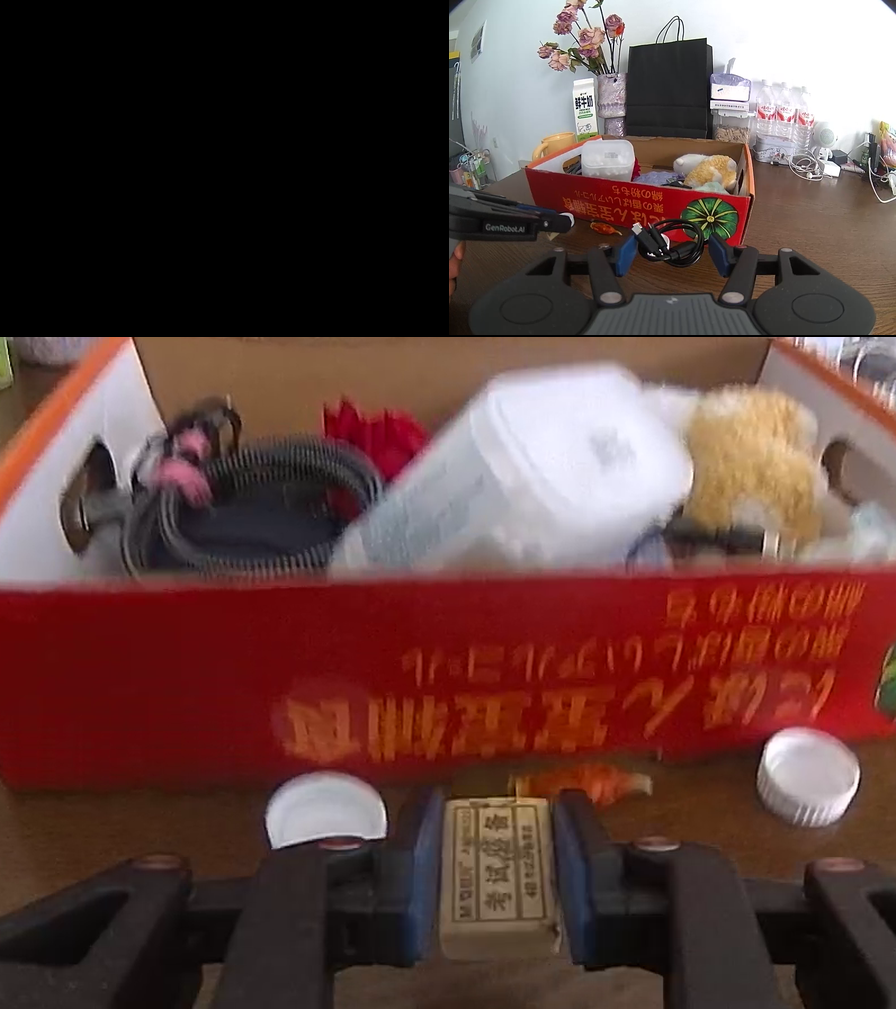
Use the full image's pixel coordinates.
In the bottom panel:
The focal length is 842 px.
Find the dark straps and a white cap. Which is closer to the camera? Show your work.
Dark straps: pixel (247, 514), depth ≈ 27.6 cm
White cap: pixel (325, 812), depth ≈ 20.0 cm
Depths: 20.0 < 27.6
Closer: white cap
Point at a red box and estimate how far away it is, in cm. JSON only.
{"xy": [393, 683], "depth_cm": 19.9}
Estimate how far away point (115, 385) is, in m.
0.32
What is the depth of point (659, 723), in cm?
22.5
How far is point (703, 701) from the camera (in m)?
0.22
